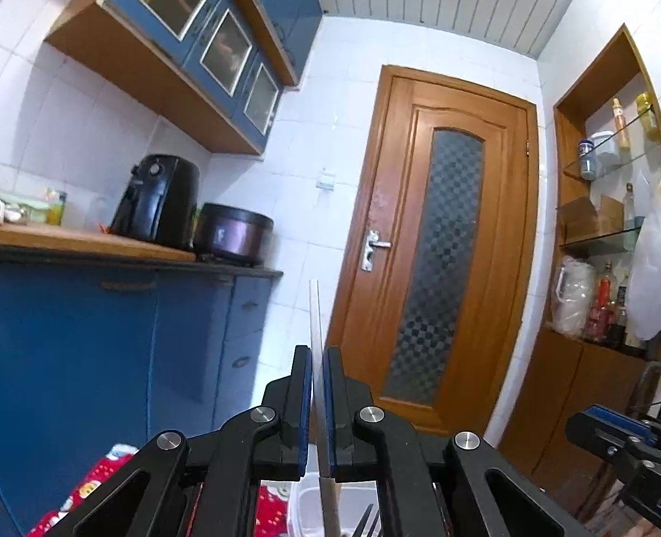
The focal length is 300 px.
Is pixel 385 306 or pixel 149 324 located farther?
pixel 385 306

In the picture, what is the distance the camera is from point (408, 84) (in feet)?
4.294

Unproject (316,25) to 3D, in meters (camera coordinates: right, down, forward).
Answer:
(-0.065, -1.403, 1.344)

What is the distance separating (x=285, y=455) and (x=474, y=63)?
1.879 m

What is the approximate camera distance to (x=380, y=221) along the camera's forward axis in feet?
4.283

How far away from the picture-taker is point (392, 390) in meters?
1.274

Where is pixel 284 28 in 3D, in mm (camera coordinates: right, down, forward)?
(-192, -1059, 1026)

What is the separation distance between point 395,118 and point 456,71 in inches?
19.66

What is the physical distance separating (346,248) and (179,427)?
955 mm

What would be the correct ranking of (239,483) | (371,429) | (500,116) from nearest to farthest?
(239,483) → (371,429) → (500,116)

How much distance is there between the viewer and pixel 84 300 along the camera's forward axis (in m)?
0.382

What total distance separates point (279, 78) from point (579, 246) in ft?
5.128

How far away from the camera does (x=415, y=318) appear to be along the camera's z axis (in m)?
1.274

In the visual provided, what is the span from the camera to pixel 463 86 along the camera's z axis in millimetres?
1267

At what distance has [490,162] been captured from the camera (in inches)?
48.87

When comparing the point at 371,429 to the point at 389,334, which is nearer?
the point at 371,429

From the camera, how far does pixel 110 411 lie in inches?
17.99

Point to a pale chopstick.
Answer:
(317, 326)
